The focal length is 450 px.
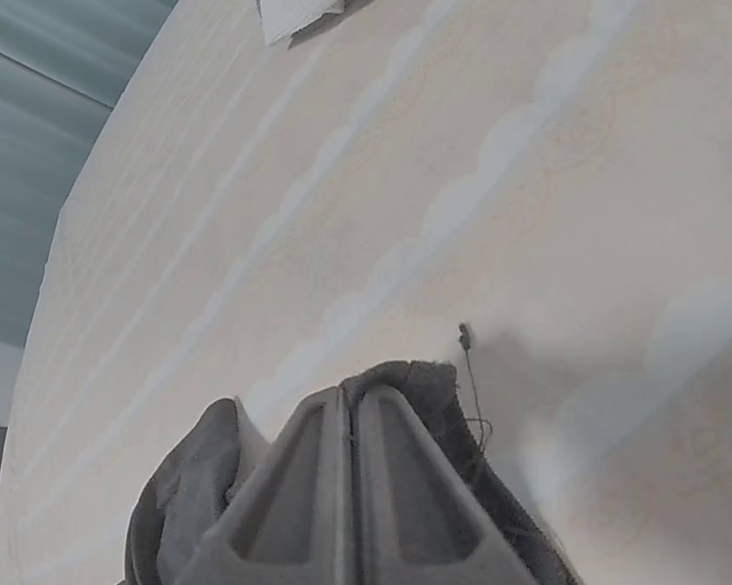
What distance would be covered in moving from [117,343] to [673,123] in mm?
416

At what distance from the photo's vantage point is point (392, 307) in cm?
15.7

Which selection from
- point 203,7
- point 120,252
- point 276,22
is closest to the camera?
point 276,22

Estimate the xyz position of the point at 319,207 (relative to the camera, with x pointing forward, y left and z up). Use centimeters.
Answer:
(20.2, 2.1, 3.8)

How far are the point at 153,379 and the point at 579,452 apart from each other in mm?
270

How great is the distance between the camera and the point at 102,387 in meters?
0.38

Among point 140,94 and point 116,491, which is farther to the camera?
point 140,94

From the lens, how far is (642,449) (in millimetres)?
94

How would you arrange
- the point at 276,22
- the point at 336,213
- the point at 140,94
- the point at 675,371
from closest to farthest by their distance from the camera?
1. the point at 675,371
2. the point at 336,213
3. the point at 276,22
4. the point at 140,94

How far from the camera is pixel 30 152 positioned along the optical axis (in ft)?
4.44

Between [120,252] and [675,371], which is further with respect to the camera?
[120,252]

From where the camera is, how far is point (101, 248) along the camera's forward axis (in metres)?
0.55

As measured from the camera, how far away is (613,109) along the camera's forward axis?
110 millimetres

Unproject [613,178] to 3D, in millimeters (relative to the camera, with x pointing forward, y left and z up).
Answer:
(109, -66, 27)

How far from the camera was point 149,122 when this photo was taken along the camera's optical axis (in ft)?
1.87

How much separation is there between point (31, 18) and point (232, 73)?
130.6 centimetres

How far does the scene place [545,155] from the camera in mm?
125

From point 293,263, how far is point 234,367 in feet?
0.20

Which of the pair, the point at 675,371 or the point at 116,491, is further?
the point at 116,491

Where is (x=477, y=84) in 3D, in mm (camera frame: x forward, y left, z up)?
(148, -42, 73)

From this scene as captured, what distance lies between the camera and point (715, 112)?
89 millimetres

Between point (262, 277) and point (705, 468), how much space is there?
7.50 inches

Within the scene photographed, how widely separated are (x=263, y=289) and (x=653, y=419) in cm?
17.1
